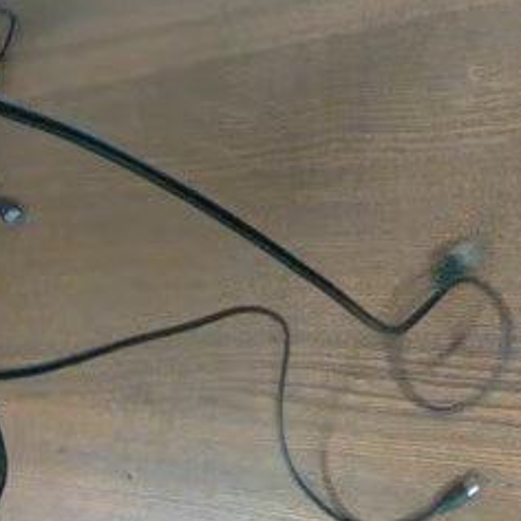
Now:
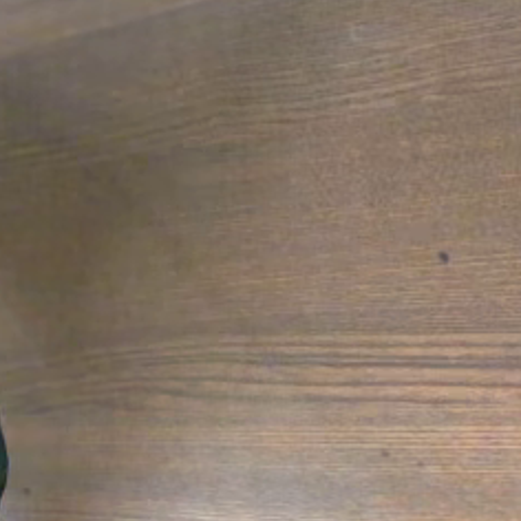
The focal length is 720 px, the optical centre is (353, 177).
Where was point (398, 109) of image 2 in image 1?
[510, 146]
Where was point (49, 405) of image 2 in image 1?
[157, 396]
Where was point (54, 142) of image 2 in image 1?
[181, 155]
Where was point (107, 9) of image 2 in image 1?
[240, 38]
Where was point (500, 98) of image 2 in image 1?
out of view
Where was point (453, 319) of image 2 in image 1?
out of view
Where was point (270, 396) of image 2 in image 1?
[367, 406]
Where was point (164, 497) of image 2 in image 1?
[258, 494]
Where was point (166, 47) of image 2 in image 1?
[293, 75]
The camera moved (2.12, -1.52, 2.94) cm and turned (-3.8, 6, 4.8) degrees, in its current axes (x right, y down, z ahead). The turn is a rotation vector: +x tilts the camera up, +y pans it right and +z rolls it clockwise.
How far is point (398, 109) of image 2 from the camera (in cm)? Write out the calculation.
Same point in image 1: (510, 146)
Lens distortion: small
Corrected for the turn = (510, 146) rotated by (3.8, -6, -4.8) degrees = (428, 89)
Parallax in x = 428 − 398 = 30 px
Pixels from centre = 428 − 353 = 75 px
Depth = (focal length × move right − pixels from centre × move ahead) ÷ parallax = (720 × 2.12 − 75 × 2.94) ÷ 30 = (1526.4 − 220.5) ÷ 30 = 1305.9 ÷ 30 = 43.5 cm
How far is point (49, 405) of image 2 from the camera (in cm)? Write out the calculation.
Same point in image 1: (157, 396)
Lens distortion: small
Corrected for the turn = (157, 396) rotated by (3.8, -6, -4.8) degrees = (96, 370)
Parallax in x = 96 − 49 = 47 px
Pixels from centre = 96 − 353 = -257 px
Depth = (focal length × move right − pixels from centre × move ahead) ÷ parallax = (720 × 2.12 − (-257) × 2.94) ÷ 47 = (1526.4 − (-755.58)) ÷ 47 = 2281.98 ÷ 47 = 48.6 cm
